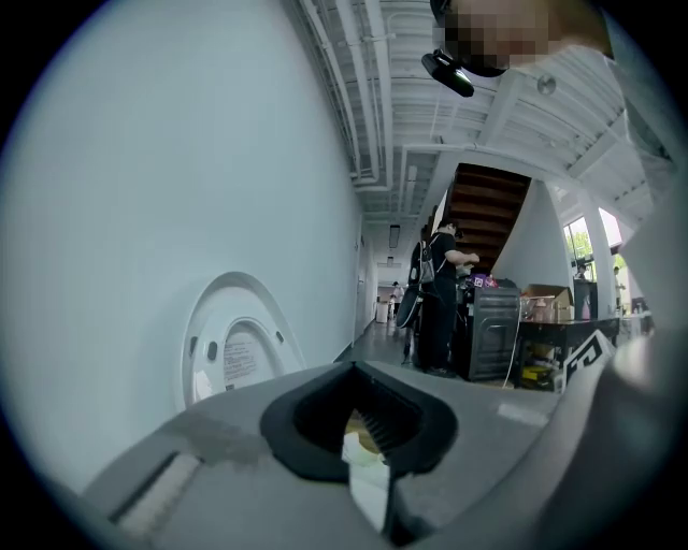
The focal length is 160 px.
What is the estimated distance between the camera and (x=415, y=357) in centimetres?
162.7

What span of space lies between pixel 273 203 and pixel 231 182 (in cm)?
21.6

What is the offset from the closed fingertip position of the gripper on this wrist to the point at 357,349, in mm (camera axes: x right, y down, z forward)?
(119, 924, 2004)

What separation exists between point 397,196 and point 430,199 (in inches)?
21.27

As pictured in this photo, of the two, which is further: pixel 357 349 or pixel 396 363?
pixel 357 349

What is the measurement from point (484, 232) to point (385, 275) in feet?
7.672

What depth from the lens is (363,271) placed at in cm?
289.3

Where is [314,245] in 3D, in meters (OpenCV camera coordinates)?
(-0.213, -0.210, 0.999)

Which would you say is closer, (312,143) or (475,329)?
(312,143)

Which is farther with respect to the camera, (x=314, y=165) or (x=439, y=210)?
(x=439, y=210)

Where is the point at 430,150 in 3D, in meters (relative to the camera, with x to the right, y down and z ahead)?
(0.884, -1.375, 1.363)

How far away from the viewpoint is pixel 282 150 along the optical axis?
0.595 m

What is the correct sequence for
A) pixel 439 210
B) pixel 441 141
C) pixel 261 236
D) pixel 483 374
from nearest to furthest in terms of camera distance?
pixel 261 236
pixel 483 374
pixel 441 141
pixel 439 210

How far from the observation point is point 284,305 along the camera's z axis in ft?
2.347

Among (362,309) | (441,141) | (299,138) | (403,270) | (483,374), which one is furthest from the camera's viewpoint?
(403,270)

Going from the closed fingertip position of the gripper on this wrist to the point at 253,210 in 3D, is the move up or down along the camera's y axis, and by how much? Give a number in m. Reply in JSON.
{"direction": "up", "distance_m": 0.296}

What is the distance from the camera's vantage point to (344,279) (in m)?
1.728

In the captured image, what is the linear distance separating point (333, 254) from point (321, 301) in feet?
1.429

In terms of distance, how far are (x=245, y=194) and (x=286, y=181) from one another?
281 mm

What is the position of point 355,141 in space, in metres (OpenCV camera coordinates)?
(0.069, -1.334, 1.293)

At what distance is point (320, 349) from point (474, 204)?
2.707m

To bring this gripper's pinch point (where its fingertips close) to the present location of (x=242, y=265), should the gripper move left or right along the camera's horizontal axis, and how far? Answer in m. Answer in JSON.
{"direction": "left", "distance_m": 0.355}

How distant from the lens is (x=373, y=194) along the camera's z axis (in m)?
2.361

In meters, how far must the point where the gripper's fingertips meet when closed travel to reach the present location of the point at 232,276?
0.417

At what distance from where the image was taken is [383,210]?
8.973 ft

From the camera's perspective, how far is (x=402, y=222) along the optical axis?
3070 mm

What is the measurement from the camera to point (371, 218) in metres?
3.030
